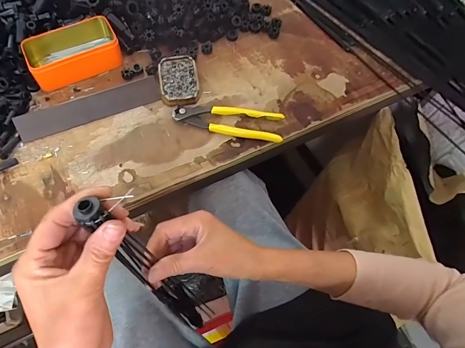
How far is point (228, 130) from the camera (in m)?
0.461
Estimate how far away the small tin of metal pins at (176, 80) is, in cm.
50.1
